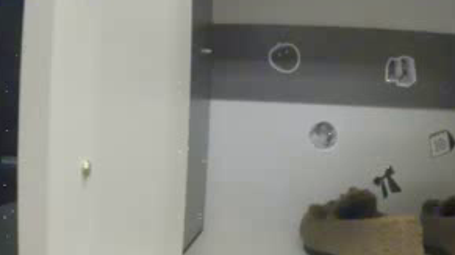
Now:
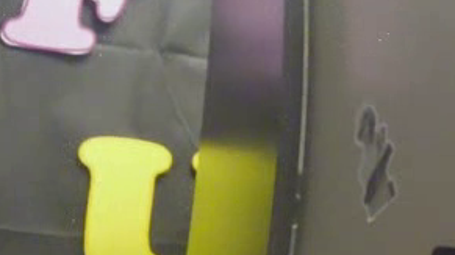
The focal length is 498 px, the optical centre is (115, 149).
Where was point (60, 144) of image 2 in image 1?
hidden
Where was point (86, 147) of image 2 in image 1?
hidden
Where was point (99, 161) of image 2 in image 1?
hidden
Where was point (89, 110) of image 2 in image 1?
hidden
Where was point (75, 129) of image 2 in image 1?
hidden
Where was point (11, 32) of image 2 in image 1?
out of view
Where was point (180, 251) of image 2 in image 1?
hidden
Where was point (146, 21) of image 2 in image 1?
out of view
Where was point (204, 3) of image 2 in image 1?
out of view
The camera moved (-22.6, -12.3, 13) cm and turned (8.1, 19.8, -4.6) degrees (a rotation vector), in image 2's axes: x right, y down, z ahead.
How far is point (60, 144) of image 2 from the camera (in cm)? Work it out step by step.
Same point in image 1: hidden, so can't triangulate
Estimated depth ≈ 93.9 cm
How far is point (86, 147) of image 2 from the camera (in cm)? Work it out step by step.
Same point in image 1: hidden, so can't triangulate
Estimated depth ≈ 94.0 cm
